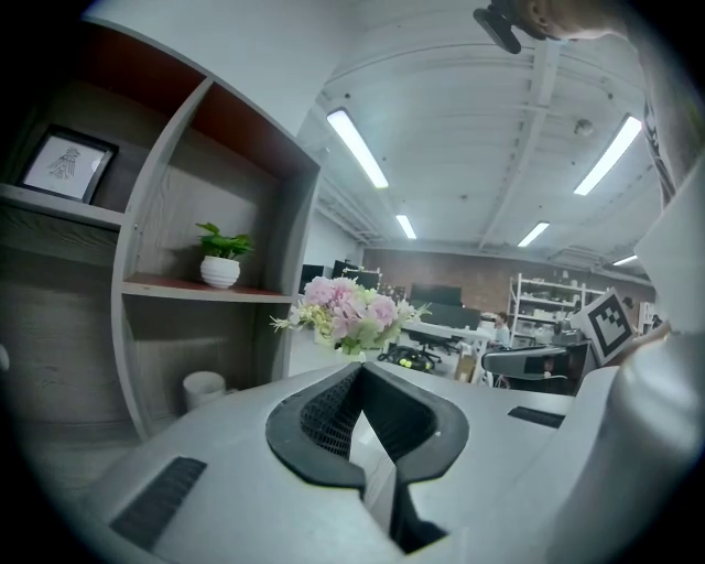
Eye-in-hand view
- closer to viewer the spot at 344,235 vs the green plant seen at 219,271: green plant seen at 219,271
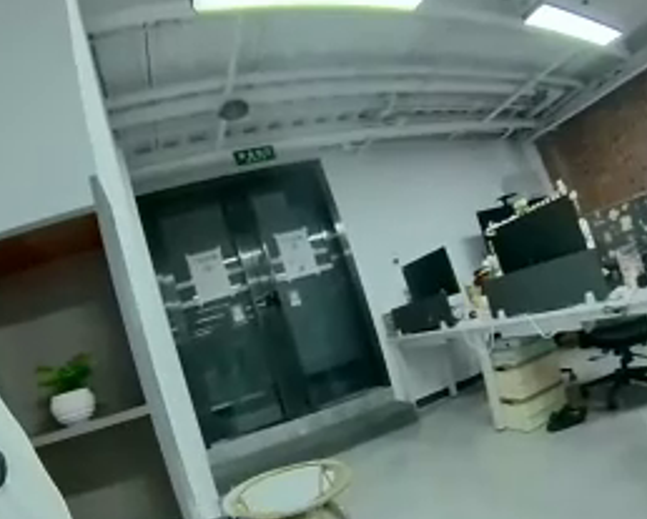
- closer to viewer the spot at 124,18 vs the vase seen at 28,512: vase seen at 28,512
